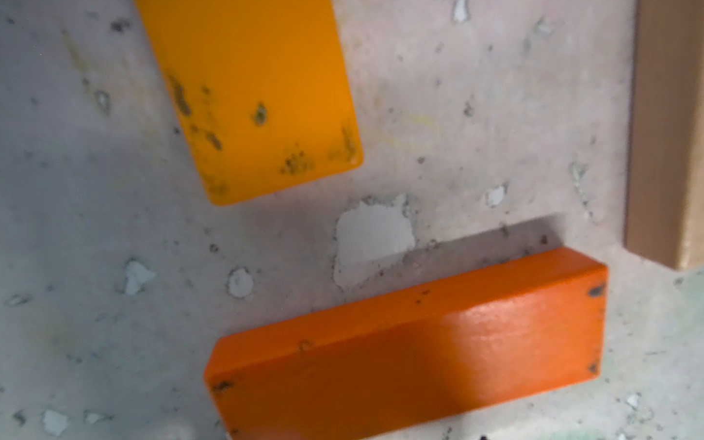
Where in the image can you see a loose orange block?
405,360
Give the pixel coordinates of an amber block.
245,67
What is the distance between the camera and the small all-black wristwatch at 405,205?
I don't see the small all-black wristwatch anywhere in the frame.
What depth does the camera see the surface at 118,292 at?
That's 7.3 centimetres.
